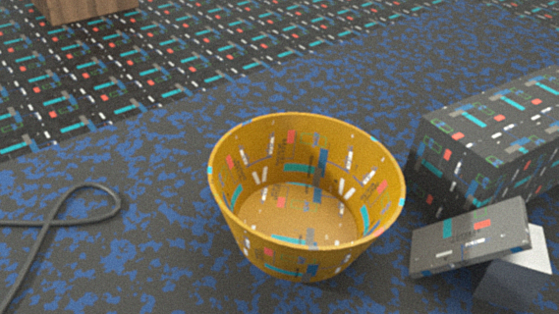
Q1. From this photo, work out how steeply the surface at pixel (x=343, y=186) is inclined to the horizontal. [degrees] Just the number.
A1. 72

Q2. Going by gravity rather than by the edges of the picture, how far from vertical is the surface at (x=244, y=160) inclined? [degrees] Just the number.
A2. 18

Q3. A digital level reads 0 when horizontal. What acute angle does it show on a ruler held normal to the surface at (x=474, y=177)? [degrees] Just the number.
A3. 0

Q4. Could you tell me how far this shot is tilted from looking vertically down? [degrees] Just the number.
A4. 49

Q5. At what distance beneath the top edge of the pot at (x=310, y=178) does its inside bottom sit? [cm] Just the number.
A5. 7.3

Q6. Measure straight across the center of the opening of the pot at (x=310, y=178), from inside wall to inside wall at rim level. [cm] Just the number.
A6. 16.1

